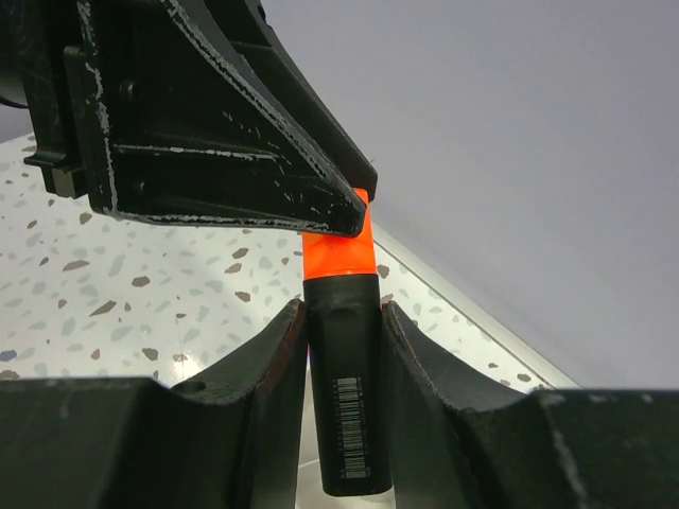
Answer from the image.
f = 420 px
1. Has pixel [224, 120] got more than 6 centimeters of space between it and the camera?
yes
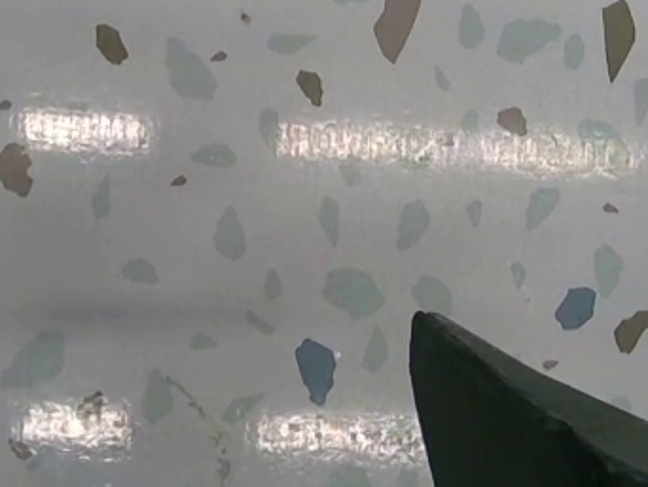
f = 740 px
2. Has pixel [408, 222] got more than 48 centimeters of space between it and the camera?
no
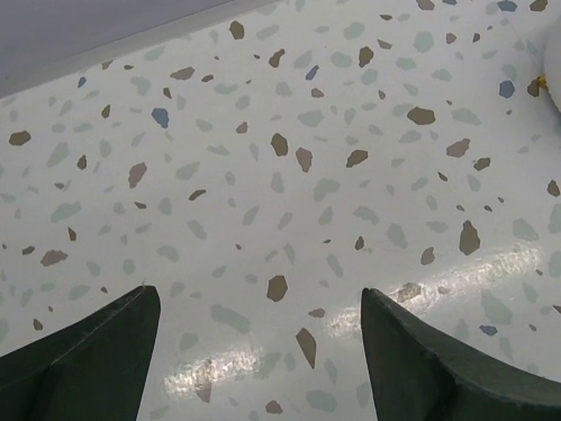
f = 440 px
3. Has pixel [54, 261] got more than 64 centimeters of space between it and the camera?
no
